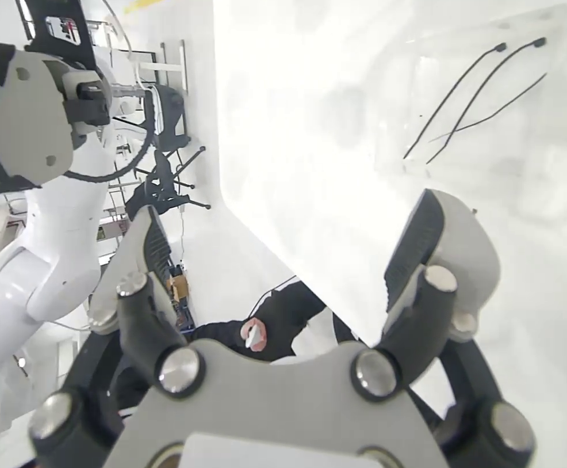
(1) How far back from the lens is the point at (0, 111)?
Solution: 10.0cm.
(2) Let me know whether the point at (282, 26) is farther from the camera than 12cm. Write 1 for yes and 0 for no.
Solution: 1
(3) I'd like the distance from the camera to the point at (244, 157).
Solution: 45.0cm.
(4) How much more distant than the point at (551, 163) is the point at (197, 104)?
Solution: 206.9cm.
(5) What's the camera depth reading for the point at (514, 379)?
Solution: 21.2cm.
